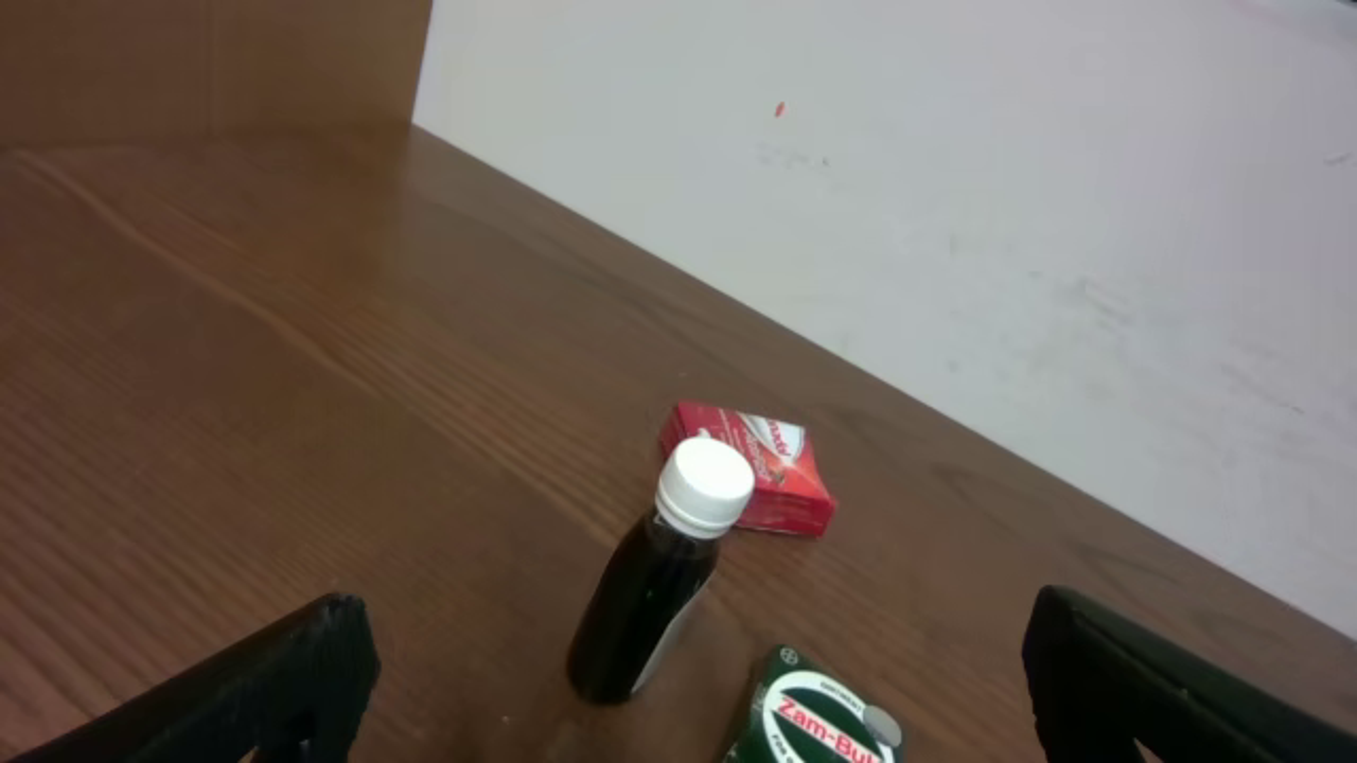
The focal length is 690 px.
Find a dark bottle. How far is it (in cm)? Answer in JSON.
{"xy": [662, 562], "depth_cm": 22.8}
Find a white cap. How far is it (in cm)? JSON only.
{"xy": [705, 490], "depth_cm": 21.7}
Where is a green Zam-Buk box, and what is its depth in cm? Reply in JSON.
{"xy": [813, 723], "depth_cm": 26.3}
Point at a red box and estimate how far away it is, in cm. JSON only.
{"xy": [794, 505], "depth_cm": 37.6}
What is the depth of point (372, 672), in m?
0.10
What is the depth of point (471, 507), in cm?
32.5
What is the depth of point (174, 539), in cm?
25.7
